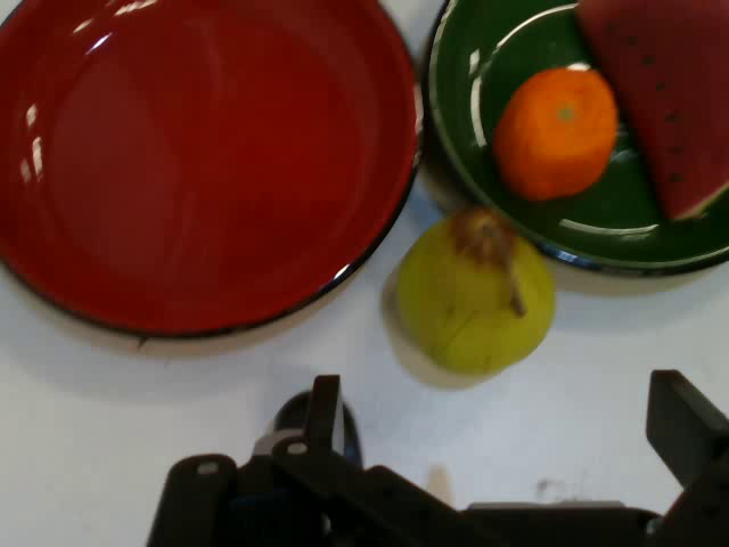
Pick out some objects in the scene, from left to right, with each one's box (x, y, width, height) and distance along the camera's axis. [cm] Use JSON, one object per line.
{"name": "red plate", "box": [0, 0, 419, 335], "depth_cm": 39.7}
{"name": "yellow-green pear", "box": [396, 209, 160, 165], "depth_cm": 30.2}
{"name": "green plate", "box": [428, 0, 301, 276], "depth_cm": 41.8}
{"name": "watermelon slice", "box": [576, 0, 153, 220], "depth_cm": 39.2}

